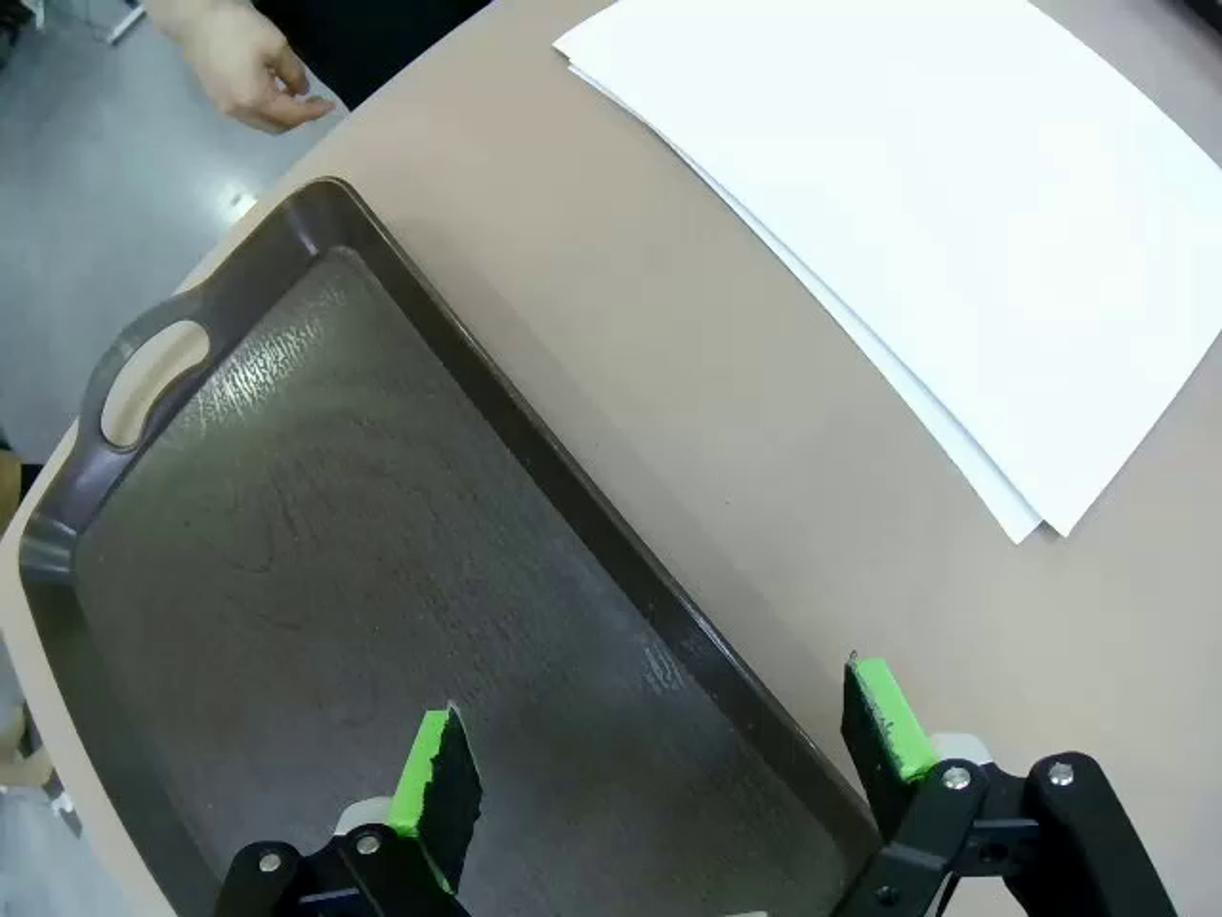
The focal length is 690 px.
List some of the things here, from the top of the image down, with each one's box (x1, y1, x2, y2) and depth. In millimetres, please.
- white paper sheet: [558, 0, 1222, 533], 238 mm
- white paper sheet: [571, 67, 1043, 543], 224 mm
- dark brown serving tray: [21, 180, 873, 917], 268 mm

